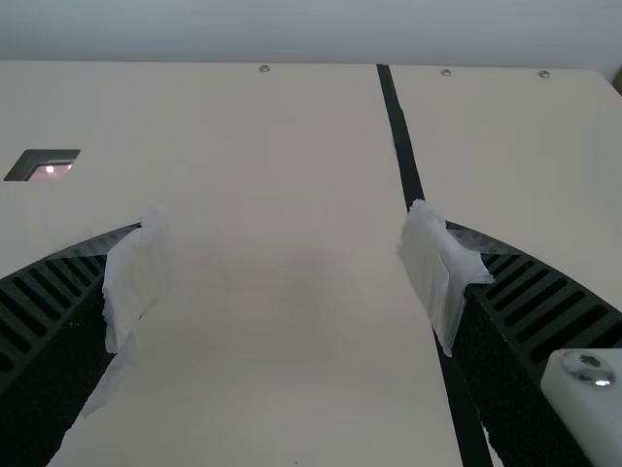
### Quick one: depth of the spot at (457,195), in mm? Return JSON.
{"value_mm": 396}

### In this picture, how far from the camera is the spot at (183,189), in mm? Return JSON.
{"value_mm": 391}

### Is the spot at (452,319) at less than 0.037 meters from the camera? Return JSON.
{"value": false}

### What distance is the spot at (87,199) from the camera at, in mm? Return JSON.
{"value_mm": 379}

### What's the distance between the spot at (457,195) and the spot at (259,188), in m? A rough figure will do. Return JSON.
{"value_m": 0.21}

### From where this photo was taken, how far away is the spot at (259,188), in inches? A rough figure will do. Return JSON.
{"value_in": 16}

